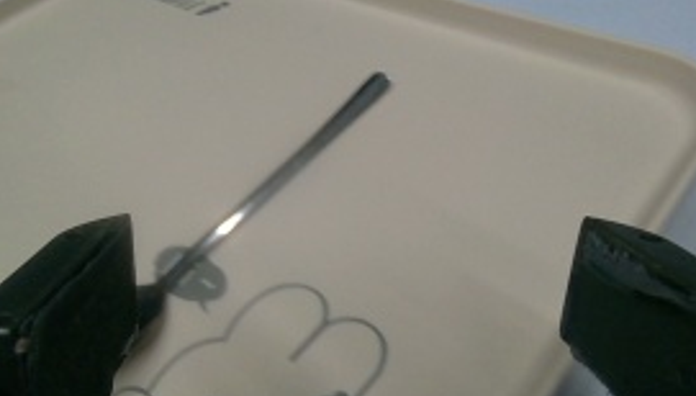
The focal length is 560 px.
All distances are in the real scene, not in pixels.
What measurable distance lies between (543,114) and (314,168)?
9.2 cm

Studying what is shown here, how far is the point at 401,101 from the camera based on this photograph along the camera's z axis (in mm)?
243

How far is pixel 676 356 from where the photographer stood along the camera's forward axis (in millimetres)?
75

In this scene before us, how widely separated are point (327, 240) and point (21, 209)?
0.427 ft

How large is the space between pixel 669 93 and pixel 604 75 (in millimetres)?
25

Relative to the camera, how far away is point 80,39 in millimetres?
313

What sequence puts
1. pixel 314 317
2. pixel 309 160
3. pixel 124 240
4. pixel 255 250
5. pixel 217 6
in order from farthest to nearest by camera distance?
pixel 217 6, pixel 309 160, pixel 255 250, pixel 314 317, pixel 124 240

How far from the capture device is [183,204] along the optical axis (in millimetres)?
212

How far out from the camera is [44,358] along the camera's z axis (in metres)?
0.06

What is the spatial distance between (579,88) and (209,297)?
0.17 m

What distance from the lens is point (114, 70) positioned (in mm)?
286

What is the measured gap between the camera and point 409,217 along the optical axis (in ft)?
0.65

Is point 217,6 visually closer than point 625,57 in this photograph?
No

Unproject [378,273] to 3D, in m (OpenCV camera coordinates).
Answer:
(0.010, 0.025, 0.182)

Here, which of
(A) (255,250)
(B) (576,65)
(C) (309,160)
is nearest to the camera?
(A) (255,250)

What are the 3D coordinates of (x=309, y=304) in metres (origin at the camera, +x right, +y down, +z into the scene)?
(-0.012, 0.034, 0.175)

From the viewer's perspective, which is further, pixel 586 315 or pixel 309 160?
pixel 309 160

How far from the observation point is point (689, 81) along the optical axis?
8.71 inches

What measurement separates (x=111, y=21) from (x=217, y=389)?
0.25 m

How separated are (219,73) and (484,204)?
14.8 centimetres

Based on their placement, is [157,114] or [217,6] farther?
[217,6]

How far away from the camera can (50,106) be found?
26.9cm

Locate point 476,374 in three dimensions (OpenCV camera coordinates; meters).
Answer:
(0.035, 0.048, 0.154)
